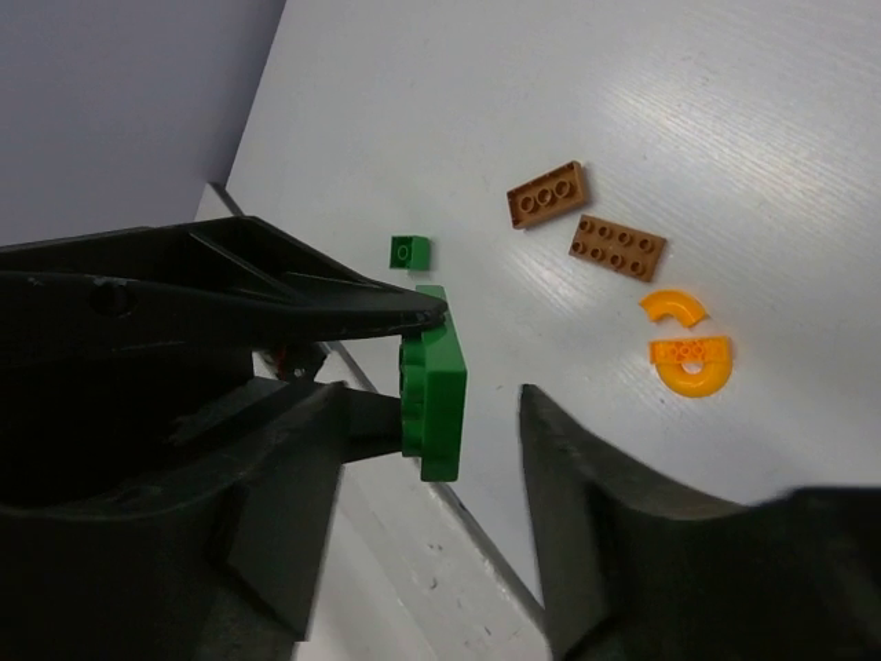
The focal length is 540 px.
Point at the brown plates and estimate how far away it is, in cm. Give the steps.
Location: (547, 196)
Opposite edges: (511, 213), (586, 180)
Size in the image = √((586 - 511)² + (213 - 180)²) = 82 px
Physical size ≈ 6.6 cm
Depth = focal length · physical size / size in the image = 540 · 6.6 / 82 = 43.5 cm
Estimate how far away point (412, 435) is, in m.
0.134
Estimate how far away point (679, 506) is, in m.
0.066
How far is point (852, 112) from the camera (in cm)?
29.5
